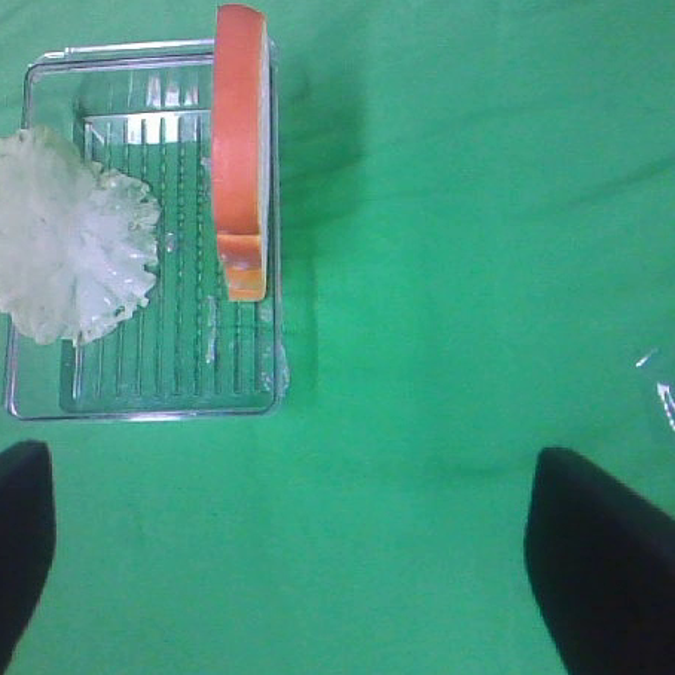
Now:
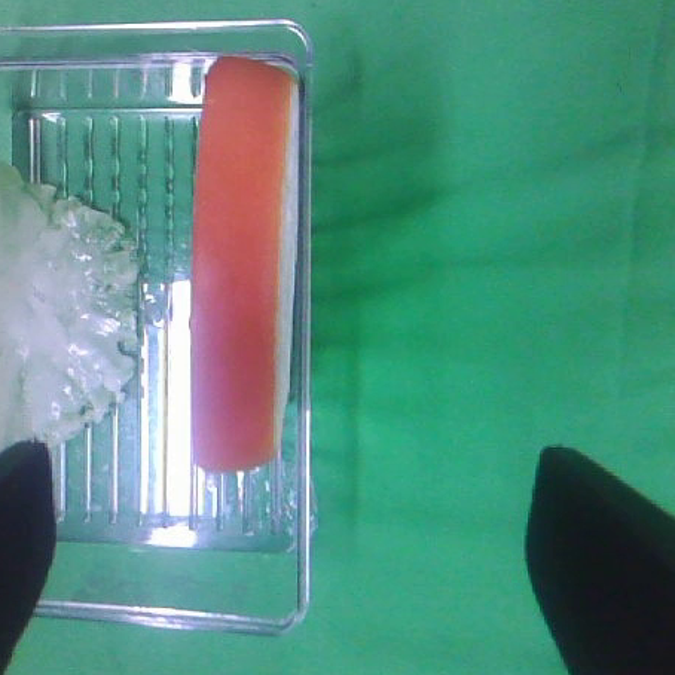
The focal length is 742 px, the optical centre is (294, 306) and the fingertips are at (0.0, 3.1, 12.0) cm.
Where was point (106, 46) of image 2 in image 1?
[144, 55]
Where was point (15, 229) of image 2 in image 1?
[74, 186]
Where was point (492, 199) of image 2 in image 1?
[401, 156]
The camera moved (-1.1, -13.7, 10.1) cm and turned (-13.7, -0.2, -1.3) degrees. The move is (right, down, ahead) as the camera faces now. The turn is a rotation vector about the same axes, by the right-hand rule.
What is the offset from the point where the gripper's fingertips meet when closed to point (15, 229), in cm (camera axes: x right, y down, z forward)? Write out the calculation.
Match in image 1: (74, 186)
Lens distortion: small
With the camera's turn undone = (74, 186) rotated by (13.7, 0.2, 1.3) degrees = (66, -12)
Parallax in y = -12 - 229 = -241 px
Pixels from centre = -12 - 306 = -318 px
Depth = (focal length · move down - pixels from centre · move ahead) / parallax = (742 · (-13.7) - (-318) · 10.1) / (-241) = (-10165.4 - (-3211.8)) / (-241) = -6953.6 / (-241) = 28.9 cm
Right of the camera = (x - centre x) · depth / focal length = (15 - 294) · 28.9 / 742 = -10.9 cm
Down from the camera = (y - centre y) · depth / focal length = (229 - 306) · 28.9 / 742 = -3.0 cm
Offset = (right, down, depth) - fingertips = (-10.9, -3.0, 28.9) - (0.0, 3.1, 12.0) = (-10.9, -6.1, 16.9) cm
Would closing now pinch that exact spot? no
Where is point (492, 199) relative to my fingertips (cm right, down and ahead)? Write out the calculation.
Match in image 1: (401, 156)
Lens distortion: small
With the camera's turn undone = (401, 156) rotated by (13.7, 0.2, 1.3) degrees = (418, -39)
Parallax in y = -39 - 199 = -238 px
Pixels from centre = -39 - 306 = -345 px
Depth = (focal length · move down - pixels from centre · move ahead) / parallax = (742 · (-13.7) - (-345) · 10.1) / (-238) = (-10165.4 - (-3484.5)) / (-238) = -6680.9 / (-238) = 28.1 cm
Right of the camera = (x - centre x) · depth / focal length = (492 - 294) · 28.1 / 742 = 7.5 cm
Down from the camera = (y - centre y) · depth / focal length = (199 - 306) · 28.1 / 742 = -4.1 cm
Offset = (right, down, depth) - fingertips = (7.5, -4.1, 28.1) - (0.0, 3.1, 12.0) = (7.5, -7.2, 16.1) cm
Would closing now pinch that exact spot? no
